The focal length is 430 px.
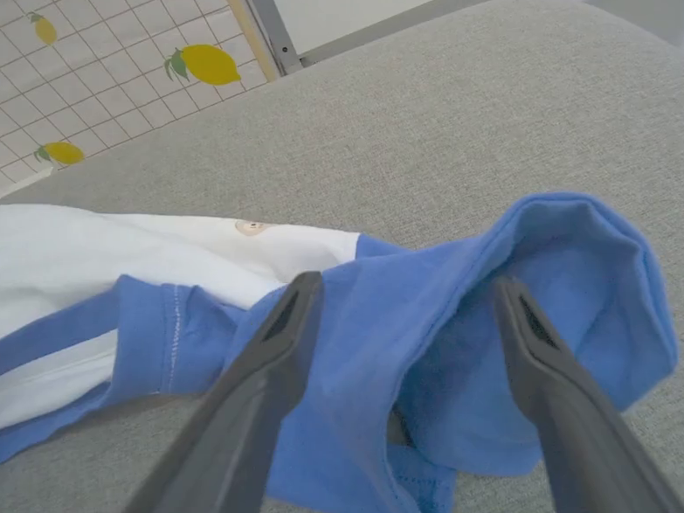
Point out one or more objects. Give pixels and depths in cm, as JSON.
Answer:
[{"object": "blue sleeve", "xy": [575, 284], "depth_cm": 10.9}]

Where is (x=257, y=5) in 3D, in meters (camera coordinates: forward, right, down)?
(0.902, -0.175, -0.521)

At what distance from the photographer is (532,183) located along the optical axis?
0.223m

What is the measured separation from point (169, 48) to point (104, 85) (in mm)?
138

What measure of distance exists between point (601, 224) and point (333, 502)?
0.130 m

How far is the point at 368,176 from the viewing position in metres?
0.258

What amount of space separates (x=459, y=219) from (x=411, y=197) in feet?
0.105

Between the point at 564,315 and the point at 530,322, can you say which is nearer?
the point at 530,322

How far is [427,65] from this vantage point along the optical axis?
325mm

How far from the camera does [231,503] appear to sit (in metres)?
0.064

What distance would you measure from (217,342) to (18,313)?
4.39 inches

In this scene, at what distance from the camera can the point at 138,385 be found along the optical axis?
0.616ft

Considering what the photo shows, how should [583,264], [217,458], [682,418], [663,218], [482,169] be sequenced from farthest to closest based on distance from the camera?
[482,169] → [663,218] → [682,418] → [583,264] → [217,458]

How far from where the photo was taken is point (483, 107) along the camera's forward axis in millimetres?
272

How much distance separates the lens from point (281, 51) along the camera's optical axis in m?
0.978

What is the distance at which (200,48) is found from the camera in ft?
2.626

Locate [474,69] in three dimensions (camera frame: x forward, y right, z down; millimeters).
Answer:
(303, 97, -137)

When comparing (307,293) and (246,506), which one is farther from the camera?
(307,293)
